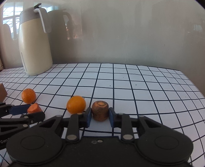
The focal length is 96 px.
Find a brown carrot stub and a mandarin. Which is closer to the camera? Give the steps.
Brown carrot stub: pixel (100, 111), depth ~ 13.1 cm
Mandarin: pixel (75, 104), depth ~ 15.4 cm
Depths: 13.1 < 15.4
Closer: brown carrot stub
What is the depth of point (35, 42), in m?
0.248
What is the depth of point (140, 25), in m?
0.284
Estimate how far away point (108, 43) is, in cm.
34.6
